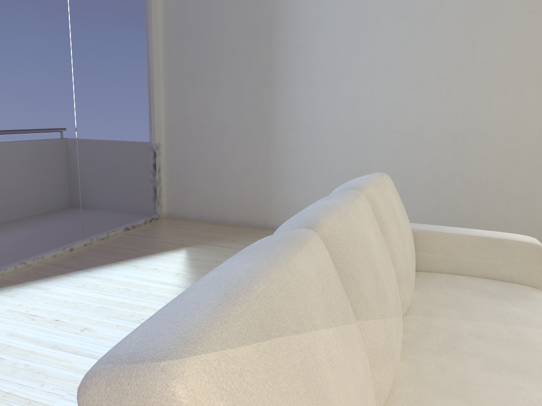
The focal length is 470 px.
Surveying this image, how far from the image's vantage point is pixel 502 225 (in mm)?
3752

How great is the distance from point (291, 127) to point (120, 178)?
1.60 m

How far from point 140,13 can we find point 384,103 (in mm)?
2337

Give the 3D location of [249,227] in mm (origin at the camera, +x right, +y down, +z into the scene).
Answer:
(-212, 233, 4532)

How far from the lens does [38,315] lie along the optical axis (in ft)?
8.30

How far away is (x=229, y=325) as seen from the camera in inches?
23.8

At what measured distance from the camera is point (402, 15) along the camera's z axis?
12.3 ft

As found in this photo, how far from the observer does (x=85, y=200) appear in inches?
150

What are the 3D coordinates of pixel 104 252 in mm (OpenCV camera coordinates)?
(-1298, 385, 3650)

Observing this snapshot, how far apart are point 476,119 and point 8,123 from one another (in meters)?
3.40

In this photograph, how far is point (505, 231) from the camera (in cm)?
375

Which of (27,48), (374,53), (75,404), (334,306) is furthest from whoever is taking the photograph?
(374,53)

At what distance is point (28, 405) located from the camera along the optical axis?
176 centimetres

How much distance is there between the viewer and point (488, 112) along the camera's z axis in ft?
12.0

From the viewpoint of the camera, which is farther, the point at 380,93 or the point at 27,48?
the point at 380,93

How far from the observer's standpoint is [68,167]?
11.8 feet

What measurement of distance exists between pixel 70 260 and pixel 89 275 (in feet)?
1.32

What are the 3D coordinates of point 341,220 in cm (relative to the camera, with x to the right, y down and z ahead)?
(18, 4, 119)

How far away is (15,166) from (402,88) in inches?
116

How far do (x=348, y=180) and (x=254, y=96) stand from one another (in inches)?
45.3

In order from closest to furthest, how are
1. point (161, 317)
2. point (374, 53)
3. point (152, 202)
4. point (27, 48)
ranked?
point (161, 317) < point (27, 48) < point (374, 53) < point (152, 202)

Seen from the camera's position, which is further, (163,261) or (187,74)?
(187,74)

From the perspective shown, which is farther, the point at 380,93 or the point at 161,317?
the point at 380,93
